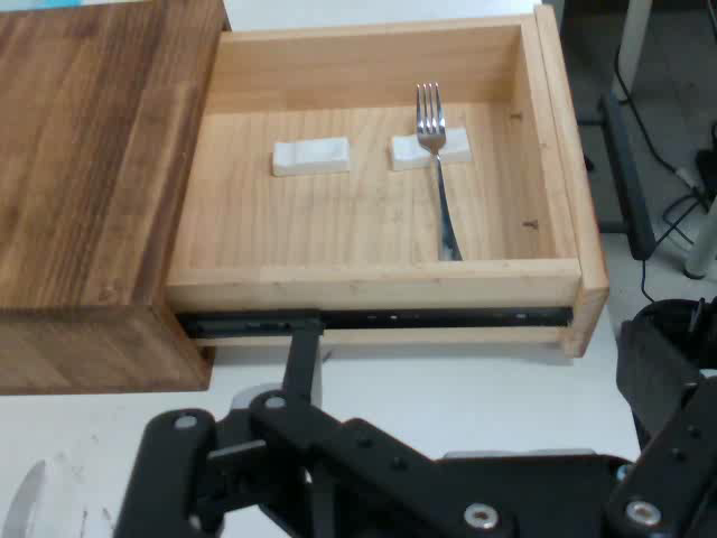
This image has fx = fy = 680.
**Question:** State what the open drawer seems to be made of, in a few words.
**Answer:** Light-coloured wood

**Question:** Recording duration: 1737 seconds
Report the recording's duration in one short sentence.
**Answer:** The recording lasts 1737 seconds.

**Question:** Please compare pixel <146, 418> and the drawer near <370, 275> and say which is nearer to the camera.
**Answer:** The drawer near <370, 275> is closer.

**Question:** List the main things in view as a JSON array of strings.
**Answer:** ["open drawer", "brown wooden cabinet", "fork", "two small white blocks", "black drawer slide", "black gripper", "white table surface", "black cables"]

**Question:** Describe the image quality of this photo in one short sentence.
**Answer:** The photo is evenly lit but slightly soft and grainy.

